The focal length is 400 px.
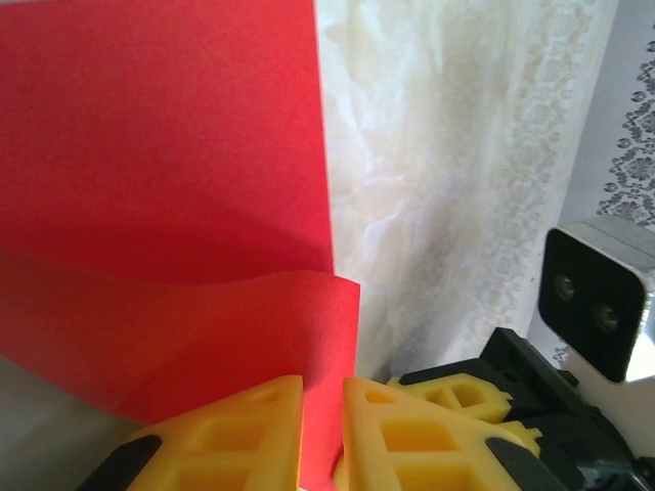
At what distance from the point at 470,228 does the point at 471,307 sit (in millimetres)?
68

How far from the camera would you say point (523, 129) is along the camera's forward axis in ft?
0.814

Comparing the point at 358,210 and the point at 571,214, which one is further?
the point at 571,214

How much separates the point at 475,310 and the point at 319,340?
200 mm

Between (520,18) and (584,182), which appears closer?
(520,18)

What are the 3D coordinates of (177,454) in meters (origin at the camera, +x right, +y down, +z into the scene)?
(-0.021, 0.031, 0.059)

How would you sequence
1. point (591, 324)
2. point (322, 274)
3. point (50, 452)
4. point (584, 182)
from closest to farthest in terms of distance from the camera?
1. point (50, 452)
2. point (322, 274)
3. point (591, 324)
4. point (584, 182)

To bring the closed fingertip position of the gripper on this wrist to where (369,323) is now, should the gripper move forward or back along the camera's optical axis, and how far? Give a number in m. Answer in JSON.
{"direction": "forward", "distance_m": 0.047}

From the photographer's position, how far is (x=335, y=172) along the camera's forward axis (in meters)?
0.102

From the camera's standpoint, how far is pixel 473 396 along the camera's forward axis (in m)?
0.134

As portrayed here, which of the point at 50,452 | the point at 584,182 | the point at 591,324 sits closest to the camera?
the point at 50,452

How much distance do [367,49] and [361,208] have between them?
0.042 metres

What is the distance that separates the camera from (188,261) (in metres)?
0.072

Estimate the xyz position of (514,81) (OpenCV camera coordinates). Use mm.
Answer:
(99, -86, 205)

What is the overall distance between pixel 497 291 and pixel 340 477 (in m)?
0.241

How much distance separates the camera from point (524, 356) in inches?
5.84

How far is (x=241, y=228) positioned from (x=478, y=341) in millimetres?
274

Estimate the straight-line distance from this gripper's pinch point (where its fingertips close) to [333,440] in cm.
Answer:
3.2

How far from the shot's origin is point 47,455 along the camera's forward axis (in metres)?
0.061

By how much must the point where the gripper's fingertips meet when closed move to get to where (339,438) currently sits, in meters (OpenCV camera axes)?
(0.005, 0.023, 0.027)

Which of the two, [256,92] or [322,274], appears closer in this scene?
[256,92]

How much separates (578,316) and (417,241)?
0.193 ft

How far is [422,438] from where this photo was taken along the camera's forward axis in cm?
7.2

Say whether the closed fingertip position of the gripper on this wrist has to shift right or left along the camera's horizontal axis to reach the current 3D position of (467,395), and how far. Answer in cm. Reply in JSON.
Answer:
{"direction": "right", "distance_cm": 4.8}

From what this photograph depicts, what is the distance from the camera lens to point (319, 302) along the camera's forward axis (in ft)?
0.318

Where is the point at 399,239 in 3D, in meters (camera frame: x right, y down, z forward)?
(0.028, -0.003, 0.143)

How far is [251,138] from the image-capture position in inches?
2.97
